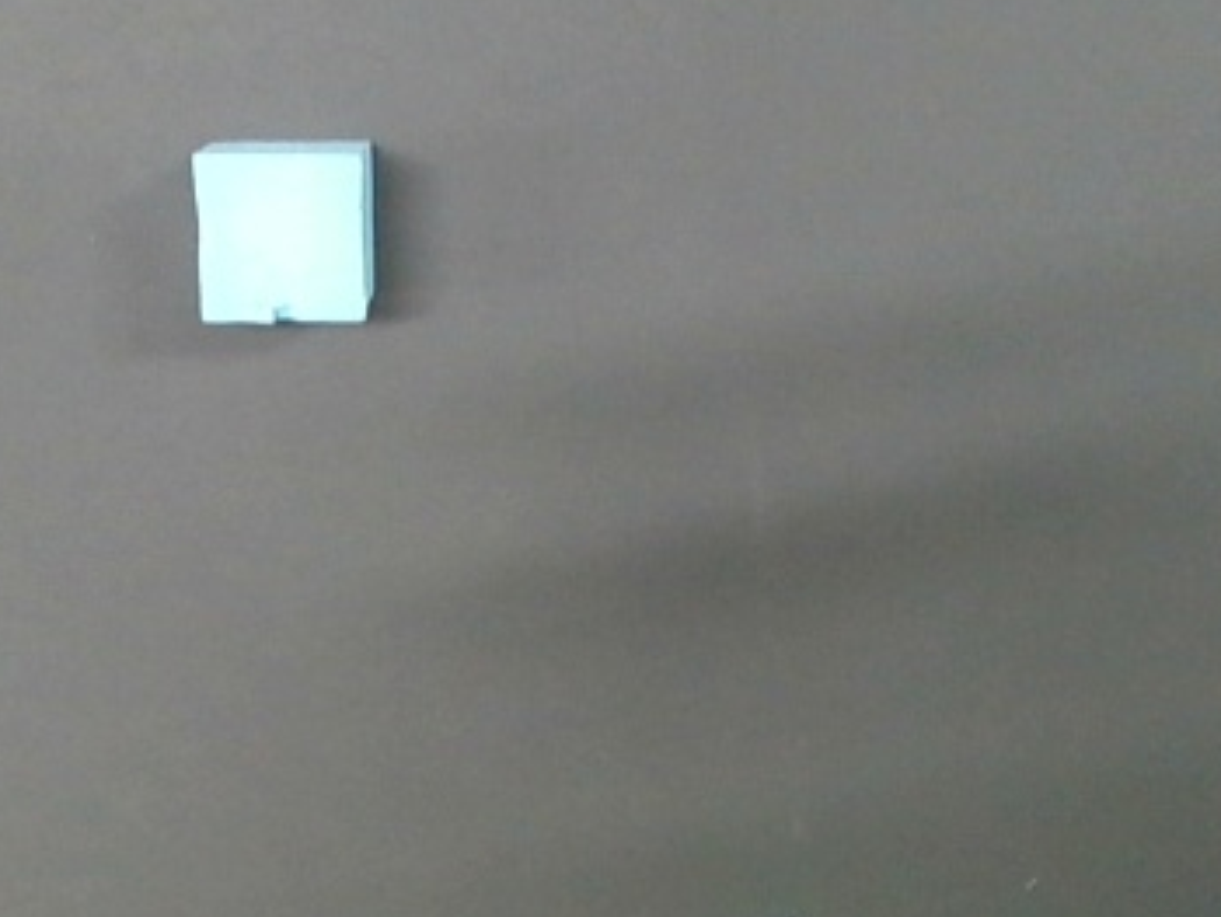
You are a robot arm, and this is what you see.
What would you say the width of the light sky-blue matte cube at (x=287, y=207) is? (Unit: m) Approx. 0.062m.
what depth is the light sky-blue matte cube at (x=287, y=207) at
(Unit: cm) Approx. 48.1cm.
